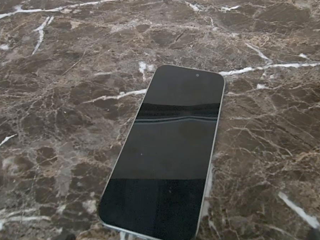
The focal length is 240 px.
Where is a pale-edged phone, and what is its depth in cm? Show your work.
Position in the image: (166, 155)
Edges: (144, 237), (178, 66)
Size in the image = sqrt((178 - 144)^2 + (237 - 66)^2) = 174 px
Real size: about 14.2 cm
Distance from the camera = focal length * real size / size in the image = 240 * 14.2 / 174 = 19.6 cm
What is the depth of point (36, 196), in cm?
17.5
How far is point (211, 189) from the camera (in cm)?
17.9
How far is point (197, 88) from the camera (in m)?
0.222
